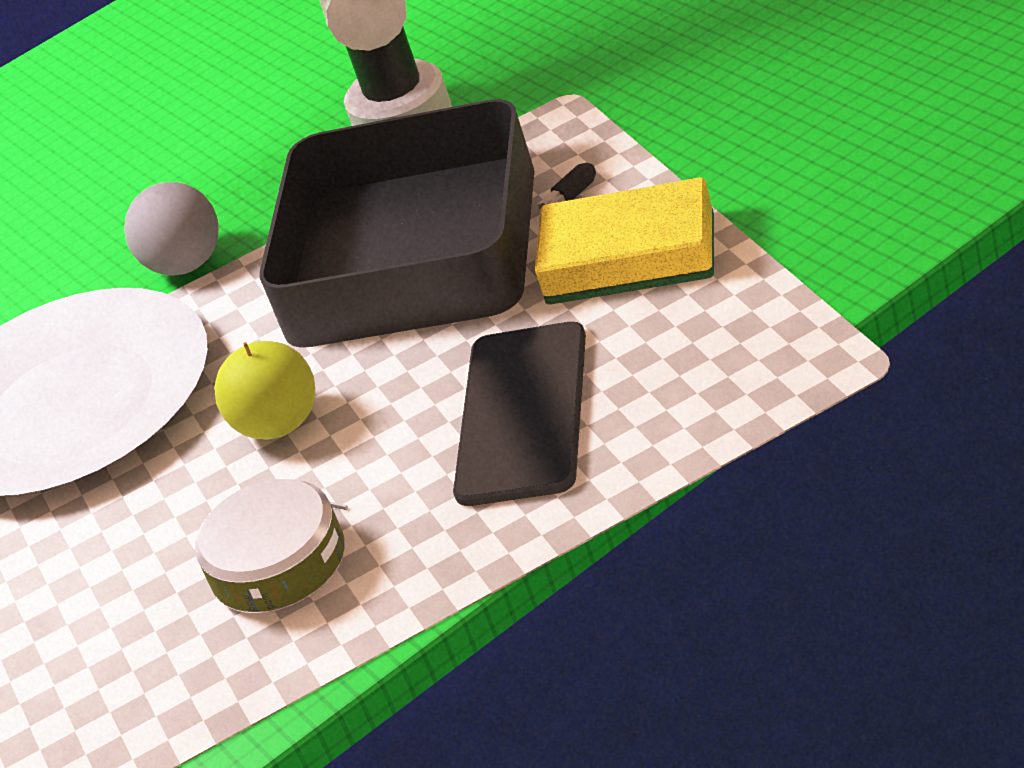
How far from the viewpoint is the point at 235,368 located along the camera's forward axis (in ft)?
4.569

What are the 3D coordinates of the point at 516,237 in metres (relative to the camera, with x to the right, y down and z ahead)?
(0.003, -0.098, 1.477)

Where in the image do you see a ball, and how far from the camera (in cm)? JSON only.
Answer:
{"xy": [171, 228], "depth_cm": 154.9}

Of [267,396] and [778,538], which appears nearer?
[267,396]

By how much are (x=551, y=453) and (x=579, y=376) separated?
71 millimetres

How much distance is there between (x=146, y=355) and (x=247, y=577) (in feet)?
0.963

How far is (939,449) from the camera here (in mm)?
2626

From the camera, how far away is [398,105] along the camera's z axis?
162.9cm

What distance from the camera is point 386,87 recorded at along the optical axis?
1630 mm

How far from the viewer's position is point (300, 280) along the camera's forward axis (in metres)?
1.545

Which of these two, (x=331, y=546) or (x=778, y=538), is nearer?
(x=331, y=546)

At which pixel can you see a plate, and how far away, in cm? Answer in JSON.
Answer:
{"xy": [91, 381], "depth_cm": 151.7}

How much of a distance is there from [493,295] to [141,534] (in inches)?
10.84

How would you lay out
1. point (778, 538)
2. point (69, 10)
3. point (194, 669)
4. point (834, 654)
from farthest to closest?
point (69, 10) → point (778, 538) → point (834, 654) → point (194, 669)

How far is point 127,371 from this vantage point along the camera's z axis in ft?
4.969

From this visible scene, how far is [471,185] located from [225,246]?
187 mm

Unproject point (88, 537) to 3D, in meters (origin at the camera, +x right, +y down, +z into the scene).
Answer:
(-0.267, 0.097, 1.396)

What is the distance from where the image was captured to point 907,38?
1.585m

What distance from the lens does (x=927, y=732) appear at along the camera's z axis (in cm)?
231.2
